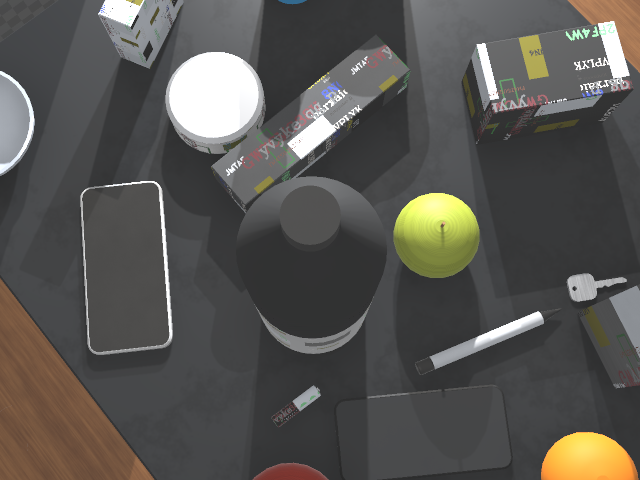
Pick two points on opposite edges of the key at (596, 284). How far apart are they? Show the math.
Physical size ≈ 5.1 cm
Edge pixels: (568, 289), (626, 280)
Apparent size = √((626 - 568)² + (289 - 280)²) = 59 px
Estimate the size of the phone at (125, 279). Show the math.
Physical size ≈ 14.6 cm
Edge pixels: (119, 184), (131, 351)
Apparent size = √((131 - 119)² + (351 - 184)²) = 167 px
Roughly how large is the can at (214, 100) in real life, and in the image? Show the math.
Physical size ≈ 8.6 cm
Edge pixels: (176, 131), (253, 69)
Apparent size = √((253 - 176)² + (131 - 69)²) = 99 px
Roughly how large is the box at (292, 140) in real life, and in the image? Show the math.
Physical size ≈ 18.8 cm
Edge pixels: (228, 192), (396, 57)
Apparent size = √((396 - 228)² + (192 - 57)²) = 216 px
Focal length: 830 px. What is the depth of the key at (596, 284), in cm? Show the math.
Distance from the camera = focal length × physical size / apparent size = 830 × 5.1 / 59 = 71.7 cm
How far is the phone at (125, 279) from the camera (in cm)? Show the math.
Distance from the camera = focal length × physical size / apparent size = 830 × 14.6 / 167 = 72.6 cm
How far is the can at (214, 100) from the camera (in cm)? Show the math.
Distance from the camera = focal length × physical size / apparent size = 830 × 8.6 / 99 = 72.1 cm
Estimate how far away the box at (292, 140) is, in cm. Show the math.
Distance from the camera = focal length × physical size / apparent size = 830 × 18.8 / 216 = 72.2 cm
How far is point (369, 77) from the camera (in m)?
0.71
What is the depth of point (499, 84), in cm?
67.1
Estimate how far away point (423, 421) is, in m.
0.68
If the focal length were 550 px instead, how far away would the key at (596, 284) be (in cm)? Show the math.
Distance from the camera = focal length × physical size / apparent size = 550 × 5.1 / 59 = 47.5 cm
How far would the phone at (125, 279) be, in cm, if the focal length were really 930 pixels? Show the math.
Distance from the camera = focal length × physical size / apparent size = 930 × 14.6 / 167 = 81.3 cm
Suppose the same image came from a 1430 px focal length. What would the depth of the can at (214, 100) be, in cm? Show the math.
Distance from the camera = focal length × physical size / apparent size = 1430 × 8.6 / 99 = 124.2 cm
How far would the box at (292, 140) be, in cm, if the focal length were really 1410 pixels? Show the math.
Distance from the camera = focal length × physical size / apparent size = 1410 × 18.8 / 216 = 122.7 cm
